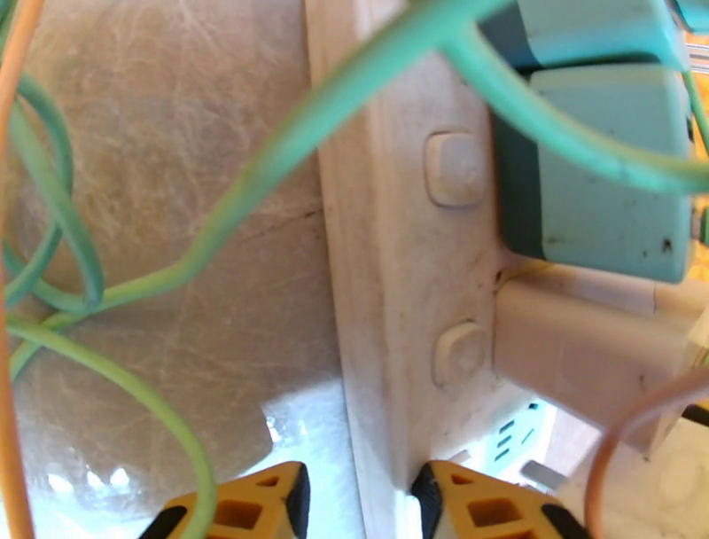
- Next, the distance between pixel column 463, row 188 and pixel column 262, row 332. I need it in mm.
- around 57 mm
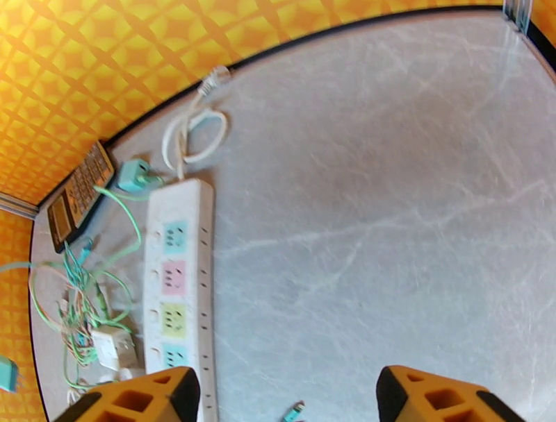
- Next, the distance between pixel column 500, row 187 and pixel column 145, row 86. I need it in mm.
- around 485 mm
